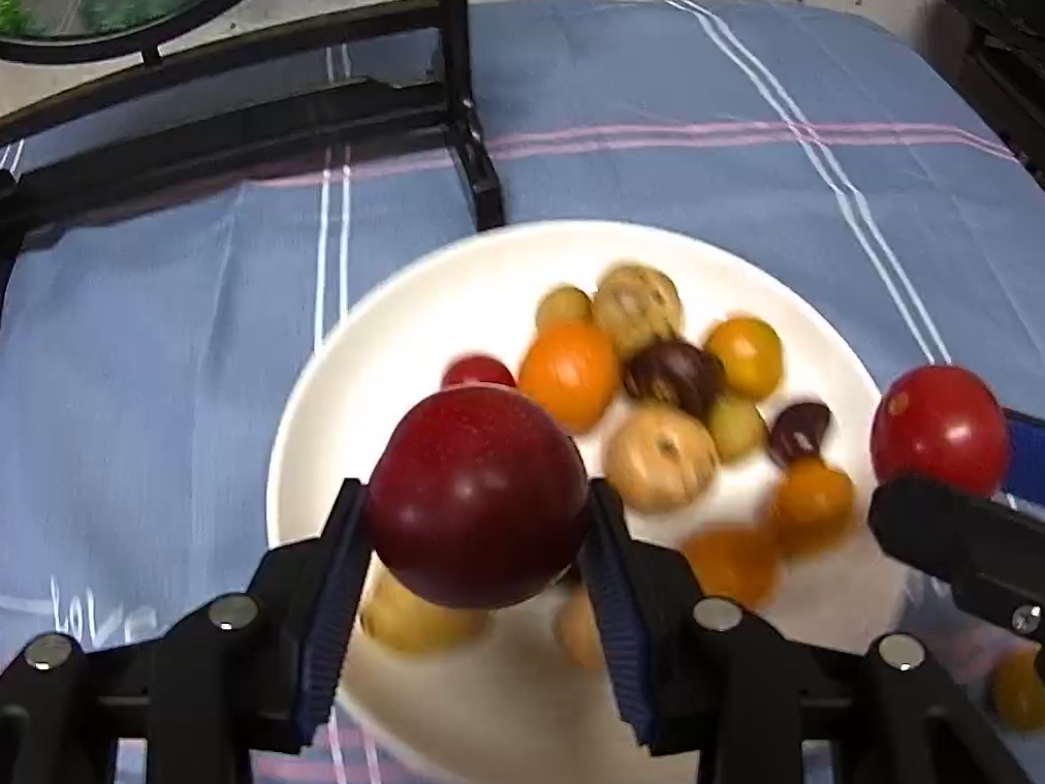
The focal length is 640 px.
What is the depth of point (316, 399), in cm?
25.4
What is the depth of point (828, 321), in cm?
28.7
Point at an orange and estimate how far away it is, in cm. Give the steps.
Pixel: (572, 368)
Edges: (536, 338), (610, 402)
Size in the image = √((610 - 536)² + (402 - 338)²) = 98 px
True size ≈ 3.8 cm
Distance = focal length × true size / size in the image = 640 × 3.8 / 98 = 24.8 cm
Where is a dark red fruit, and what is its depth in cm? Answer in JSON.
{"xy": [474, 512], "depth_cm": 9.7}
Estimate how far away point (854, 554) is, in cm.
20.9
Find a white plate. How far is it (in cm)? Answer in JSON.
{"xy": [503, 722], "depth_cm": 19.1}
